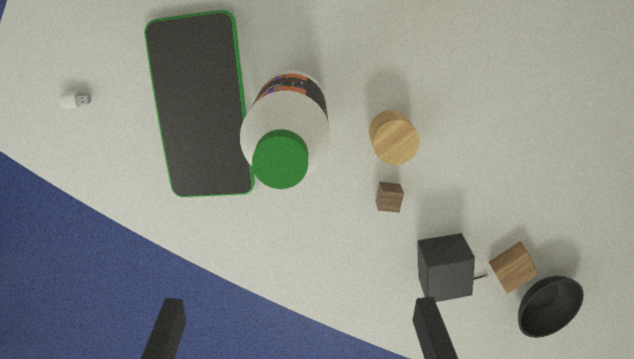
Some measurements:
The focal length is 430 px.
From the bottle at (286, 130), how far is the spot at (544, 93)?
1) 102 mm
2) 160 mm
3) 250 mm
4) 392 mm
3)
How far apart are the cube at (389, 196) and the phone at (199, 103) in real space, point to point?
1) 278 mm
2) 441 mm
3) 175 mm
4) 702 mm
3)
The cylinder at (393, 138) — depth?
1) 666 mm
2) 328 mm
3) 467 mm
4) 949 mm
2)
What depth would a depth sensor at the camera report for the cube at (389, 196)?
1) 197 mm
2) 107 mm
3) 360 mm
3)
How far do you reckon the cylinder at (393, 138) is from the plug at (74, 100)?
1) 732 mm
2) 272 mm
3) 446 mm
2)
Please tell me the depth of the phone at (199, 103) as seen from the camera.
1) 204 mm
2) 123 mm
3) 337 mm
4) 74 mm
3)
